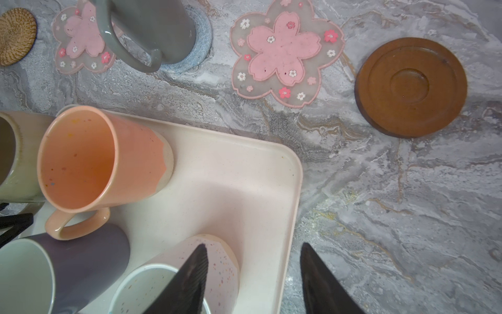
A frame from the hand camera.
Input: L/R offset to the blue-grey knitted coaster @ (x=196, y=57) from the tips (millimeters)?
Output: Left by 78 millimeters
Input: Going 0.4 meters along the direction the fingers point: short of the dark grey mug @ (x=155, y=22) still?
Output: No
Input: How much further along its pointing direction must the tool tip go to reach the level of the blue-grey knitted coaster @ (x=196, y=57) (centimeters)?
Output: 22.5 centimeters
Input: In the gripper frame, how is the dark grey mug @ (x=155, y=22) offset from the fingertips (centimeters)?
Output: Left by 10.5 centimeters, up by 12.1 centimeters, forward by 17.6 centimeters
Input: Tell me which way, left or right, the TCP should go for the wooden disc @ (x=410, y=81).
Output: Right
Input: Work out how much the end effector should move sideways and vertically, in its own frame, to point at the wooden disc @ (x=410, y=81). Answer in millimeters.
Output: Right by 186 millimeters, up by 65 millimeters
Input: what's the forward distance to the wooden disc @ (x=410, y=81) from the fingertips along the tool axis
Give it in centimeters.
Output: 15.4 centimeters
